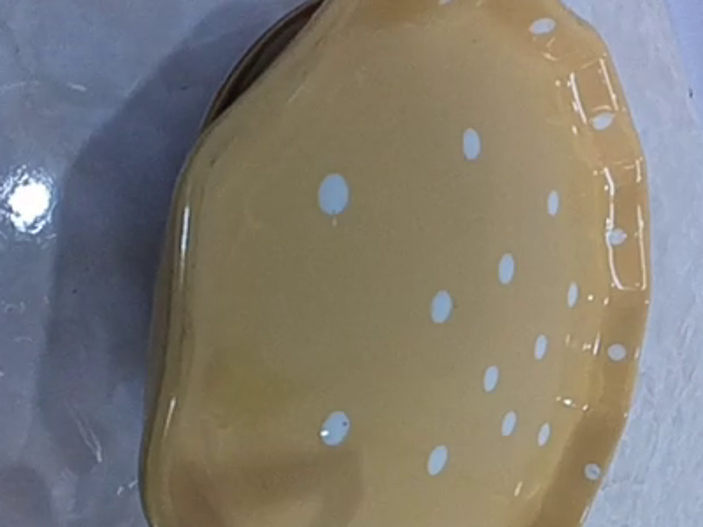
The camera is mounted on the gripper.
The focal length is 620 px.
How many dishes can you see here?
There is one dish.
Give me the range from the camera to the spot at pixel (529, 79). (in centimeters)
I'd estimate 16.0 cm.
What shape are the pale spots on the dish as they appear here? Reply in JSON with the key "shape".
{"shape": "oval"}
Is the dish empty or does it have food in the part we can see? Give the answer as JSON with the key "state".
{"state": "empty"}
